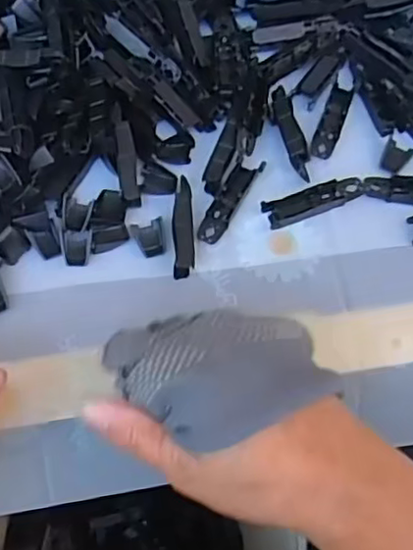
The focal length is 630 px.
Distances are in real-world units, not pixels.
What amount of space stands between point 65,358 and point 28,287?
49mm

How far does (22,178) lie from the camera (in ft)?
1.243

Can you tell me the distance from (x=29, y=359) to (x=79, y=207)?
101 mm

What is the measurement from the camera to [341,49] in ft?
1.477

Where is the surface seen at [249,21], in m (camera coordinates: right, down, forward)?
(0.029, -0.173, 0.445)

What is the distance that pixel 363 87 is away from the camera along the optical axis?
0.439m

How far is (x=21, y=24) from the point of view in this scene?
402 millimetres

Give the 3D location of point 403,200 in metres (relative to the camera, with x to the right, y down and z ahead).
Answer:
(0.120, -0.045, 0.402)

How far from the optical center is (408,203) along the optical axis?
402 millimetres

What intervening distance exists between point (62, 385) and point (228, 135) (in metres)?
0.186

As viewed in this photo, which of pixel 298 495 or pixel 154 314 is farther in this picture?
pixel 154 314

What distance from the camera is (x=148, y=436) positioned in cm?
27.1

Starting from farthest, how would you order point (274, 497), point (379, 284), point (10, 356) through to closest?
point (379, 284)
point (10, 356)
point (274, 497)

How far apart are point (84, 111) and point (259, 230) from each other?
0.129 m

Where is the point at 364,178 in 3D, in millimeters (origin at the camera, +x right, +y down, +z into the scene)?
(97, -59, 406)

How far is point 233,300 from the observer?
368 mm

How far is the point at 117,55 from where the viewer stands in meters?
0.425

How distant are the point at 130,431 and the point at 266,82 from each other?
0.255 metres

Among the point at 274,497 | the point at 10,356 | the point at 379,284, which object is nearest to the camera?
the point at 274,497

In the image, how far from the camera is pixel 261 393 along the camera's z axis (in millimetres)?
284

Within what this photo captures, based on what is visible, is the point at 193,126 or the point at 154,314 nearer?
the point at 154,314

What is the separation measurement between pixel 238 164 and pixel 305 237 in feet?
0.205
